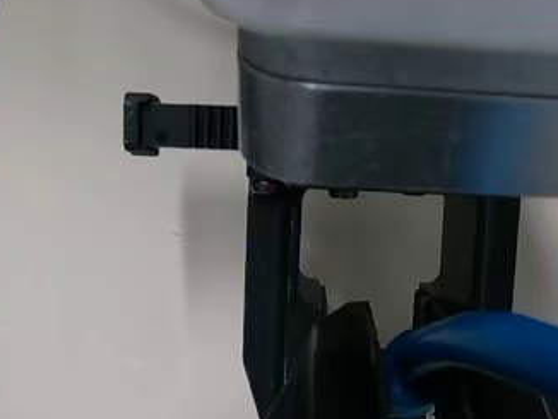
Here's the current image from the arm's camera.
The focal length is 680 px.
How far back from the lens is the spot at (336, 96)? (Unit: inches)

2.3in

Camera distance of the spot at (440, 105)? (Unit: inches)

2.3in

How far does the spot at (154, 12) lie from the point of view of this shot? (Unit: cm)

20.5cm

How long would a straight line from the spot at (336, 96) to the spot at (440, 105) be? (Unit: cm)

0.9cm

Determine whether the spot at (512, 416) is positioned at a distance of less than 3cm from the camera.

nope

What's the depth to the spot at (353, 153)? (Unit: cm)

6.2cm

